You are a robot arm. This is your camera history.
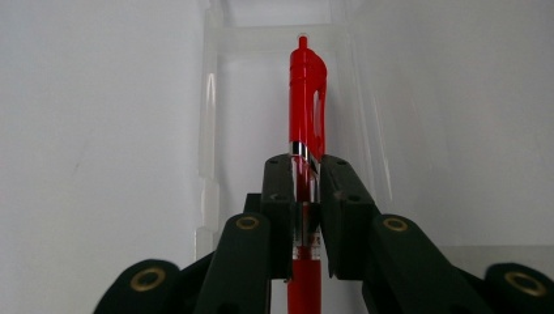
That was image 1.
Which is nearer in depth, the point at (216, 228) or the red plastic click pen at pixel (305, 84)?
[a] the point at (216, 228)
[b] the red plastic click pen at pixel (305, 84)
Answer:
[b]
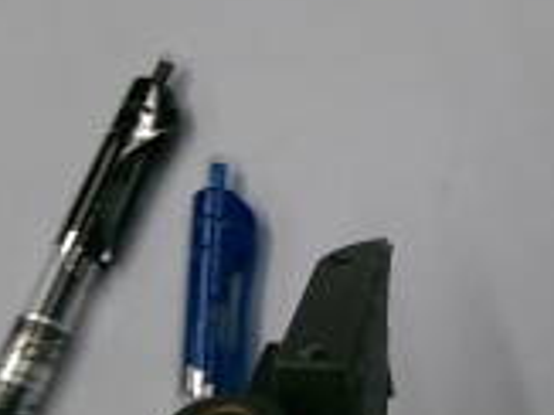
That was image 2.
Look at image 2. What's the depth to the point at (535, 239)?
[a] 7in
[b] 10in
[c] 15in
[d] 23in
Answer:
[a]
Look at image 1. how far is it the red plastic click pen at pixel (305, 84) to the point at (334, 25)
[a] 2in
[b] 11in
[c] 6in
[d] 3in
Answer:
[d]
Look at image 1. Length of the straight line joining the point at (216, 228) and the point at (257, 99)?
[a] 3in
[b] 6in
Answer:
[a]
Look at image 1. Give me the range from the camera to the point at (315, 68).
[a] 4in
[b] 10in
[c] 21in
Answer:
[a]
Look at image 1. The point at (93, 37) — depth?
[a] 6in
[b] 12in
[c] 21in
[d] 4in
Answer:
[a]
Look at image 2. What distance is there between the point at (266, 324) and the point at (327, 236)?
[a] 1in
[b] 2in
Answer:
[a]
